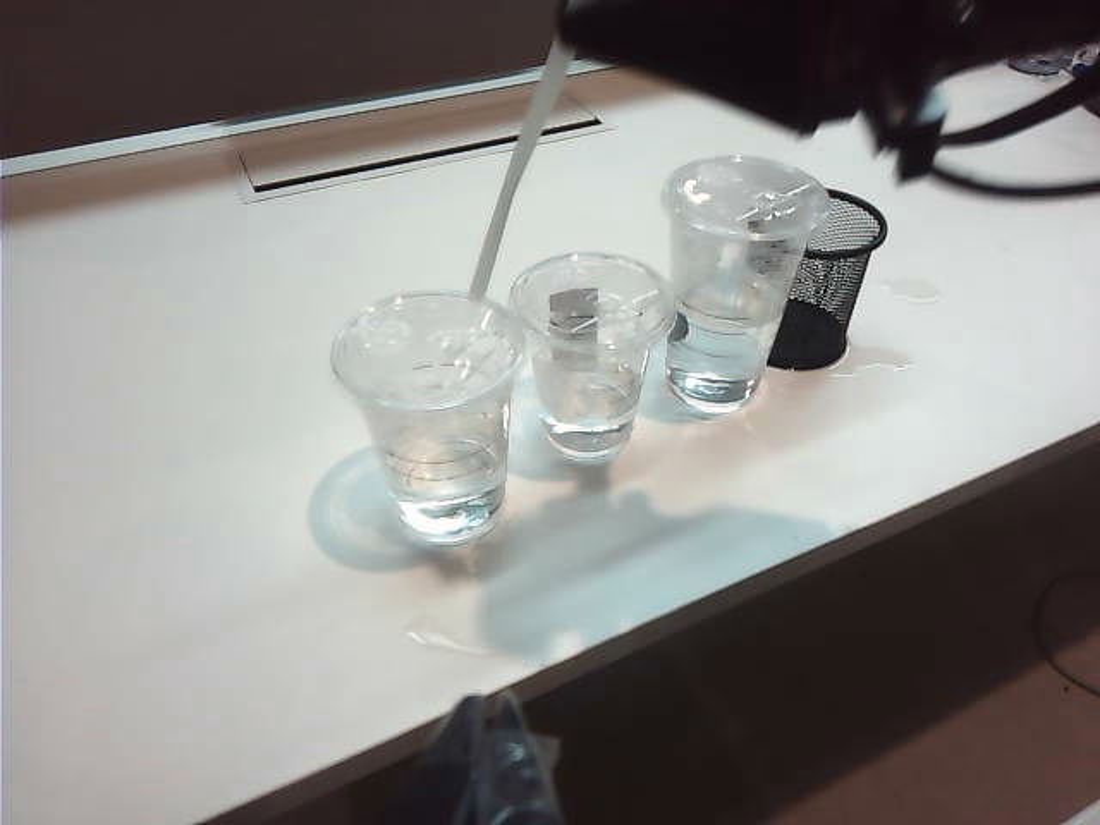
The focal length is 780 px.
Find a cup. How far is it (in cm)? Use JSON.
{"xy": [425, 360], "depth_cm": 38.4}
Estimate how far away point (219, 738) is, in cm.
36.9
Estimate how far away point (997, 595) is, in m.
1.325
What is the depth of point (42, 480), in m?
0.483
